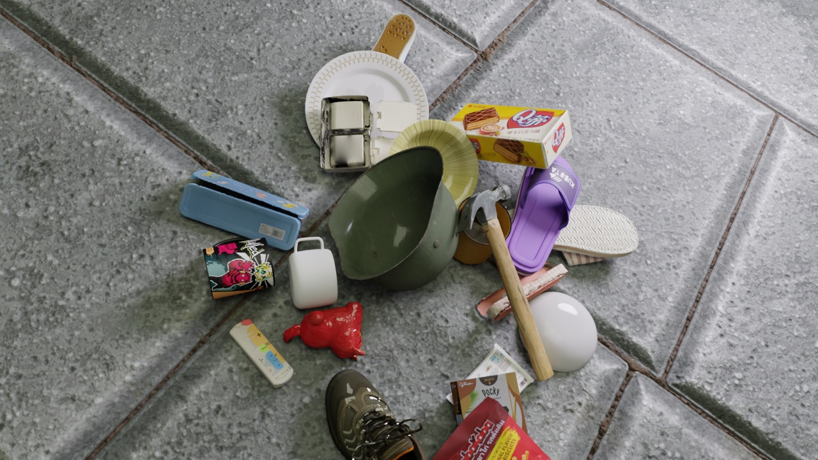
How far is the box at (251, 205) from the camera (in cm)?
102.8
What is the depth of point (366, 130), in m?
1.09
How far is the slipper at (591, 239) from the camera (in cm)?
113.4
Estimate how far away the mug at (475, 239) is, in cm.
107.1
